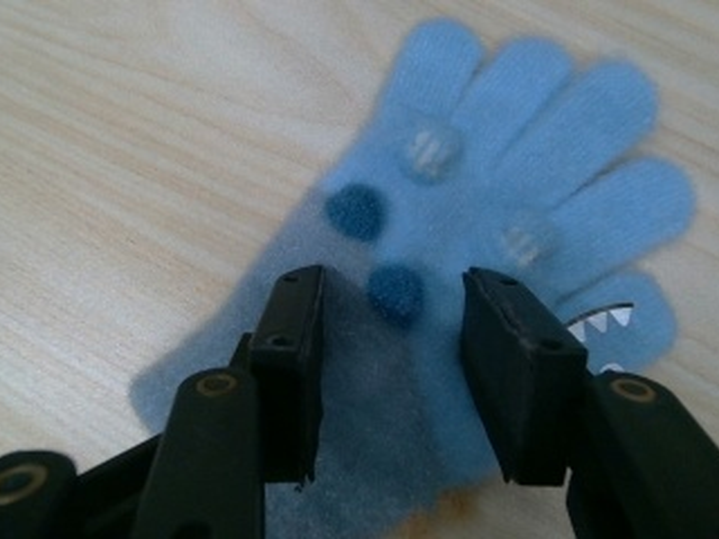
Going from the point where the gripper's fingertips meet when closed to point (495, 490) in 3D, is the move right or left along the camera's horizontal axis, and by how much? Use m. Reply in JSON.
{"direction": "right", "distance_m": 0.020}

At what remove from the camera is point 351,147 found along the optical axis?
120 mm

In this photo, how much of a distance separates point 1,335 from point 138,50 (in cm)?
8.1

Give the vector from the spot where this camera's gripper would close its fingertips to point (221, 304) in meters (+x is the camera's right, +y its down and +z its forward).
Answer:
(-0.039, 0.000, 0.005)

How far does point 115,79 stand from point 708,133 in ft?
0.482

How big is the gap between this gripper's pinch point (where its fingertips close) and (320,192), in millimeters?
32

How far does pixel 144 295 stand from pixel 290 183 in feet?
0.149

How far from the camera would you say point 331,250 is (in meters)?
0.094

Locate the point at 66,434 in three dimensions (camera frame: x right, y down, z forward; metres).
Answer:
(-0.071, 0.040, 0.115)

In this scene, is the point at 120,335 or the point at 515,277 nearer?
the point at 515,277

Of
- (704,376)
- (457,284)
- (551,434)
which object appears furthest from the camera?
(704,376)

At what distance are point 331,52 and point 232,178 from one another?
40mm

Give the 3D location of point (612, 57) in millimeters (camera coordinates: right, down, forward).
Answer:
(61, -51, 119)

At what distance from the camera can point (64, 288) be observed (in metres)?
0.119

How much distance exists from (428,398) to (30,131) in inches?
4.76

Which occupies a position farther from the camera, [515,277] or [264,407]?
[515,277]

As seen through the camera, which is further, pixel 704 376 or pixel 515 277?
pixel 704 376

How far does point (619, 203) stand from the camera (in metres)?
0.093

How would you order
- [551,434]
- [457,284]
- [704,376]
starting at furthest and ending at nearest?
[704,376], [457,284], [551,434]

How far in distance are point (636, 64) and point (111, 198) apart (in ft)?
0.438

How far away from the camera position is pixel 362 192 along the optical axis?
0.094m

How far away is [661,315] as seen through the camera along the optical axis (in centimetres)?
9.9

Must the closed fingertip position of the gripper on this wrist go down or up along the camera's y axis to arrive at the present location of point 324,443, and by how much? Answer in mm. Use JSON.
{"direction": "down", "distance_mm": 23}

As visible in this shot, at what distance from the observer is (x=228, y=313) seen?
0.114 m

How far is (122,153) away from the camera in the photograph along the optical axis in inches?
4.82

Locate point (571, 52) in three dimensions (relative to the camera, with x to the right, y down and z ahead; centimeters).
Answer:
(5.2, -5.3, 12.0)

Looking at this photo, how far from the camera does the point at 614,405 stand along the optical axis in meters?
0.063
